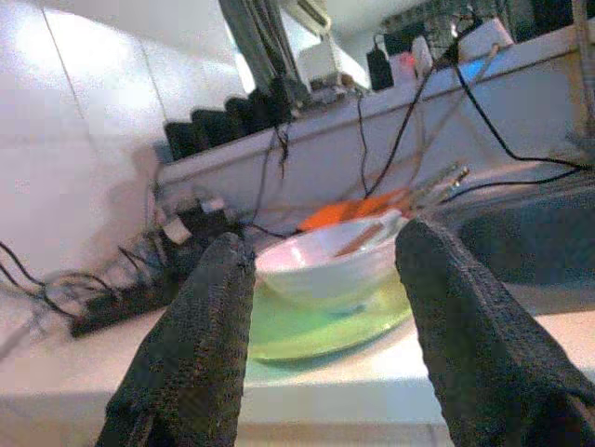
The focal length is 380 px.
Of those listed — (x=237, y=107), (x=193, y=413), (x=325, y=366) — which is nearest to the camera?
(x=193, y=413)

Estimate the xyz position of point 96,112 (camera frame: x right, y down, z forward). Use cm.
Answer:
(-44.6, -24.8, 81.1)

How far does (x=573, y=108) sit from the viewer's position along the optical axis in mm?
596

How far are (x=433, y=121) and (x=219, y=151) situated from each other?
1.464ft

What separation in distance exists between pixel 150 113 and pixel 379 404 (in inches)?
36.06

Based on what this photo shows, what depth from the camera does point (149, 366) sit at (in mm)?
62

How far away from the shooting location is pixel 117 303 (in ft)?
1.919

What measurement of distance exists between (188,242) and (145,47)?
58.3cm

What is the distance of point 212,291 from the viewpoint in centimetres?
7.5

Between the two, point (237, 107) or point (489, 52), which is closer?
point (489, 52)

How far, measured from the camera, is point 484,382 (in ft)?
0.203

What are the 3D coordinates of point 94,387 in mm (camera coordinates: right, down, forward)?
(-221, 174, 400)

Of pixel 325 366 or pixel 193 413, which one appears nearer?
pixel 193 413

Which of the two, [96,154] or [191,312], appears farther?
[96,154]

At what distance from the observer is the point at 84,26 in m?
0.829

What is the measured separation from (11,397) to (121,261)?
36.4 cm

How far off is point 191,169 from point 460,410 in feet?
2.818

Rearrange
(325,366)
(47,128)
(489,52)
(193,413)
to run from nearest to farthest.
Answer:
(193,413) < (325,366) < (489,52) < (47,128)

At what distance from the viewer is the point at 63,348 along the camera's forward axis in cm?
55.4

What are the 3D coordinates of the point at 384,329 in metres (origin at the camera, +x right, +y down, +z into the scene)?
(0.069, 0.085, 0.307)

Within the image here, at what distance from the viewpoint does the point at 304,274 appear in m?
0.296

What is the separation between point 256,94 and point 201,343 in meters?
0.825

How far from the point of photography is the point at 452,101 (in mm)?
660
